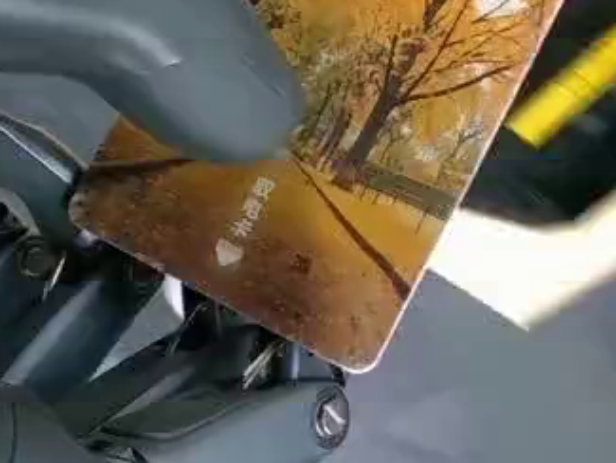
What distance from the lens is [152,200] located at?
0.436ft

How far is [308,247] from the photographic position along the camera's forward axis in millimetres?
127

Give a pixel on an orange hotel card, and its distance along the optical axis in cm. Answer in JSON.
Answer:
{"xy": [380, 50], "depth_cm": 13.0}

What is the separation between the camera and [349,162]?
5.03 inches

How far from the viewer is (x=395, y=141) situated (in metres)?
0.127

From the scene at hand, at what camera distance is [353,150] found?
128 millimetres

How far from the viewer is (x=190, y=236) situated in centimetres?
13.1

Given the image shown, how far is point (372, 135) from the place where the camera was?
12.8 cm
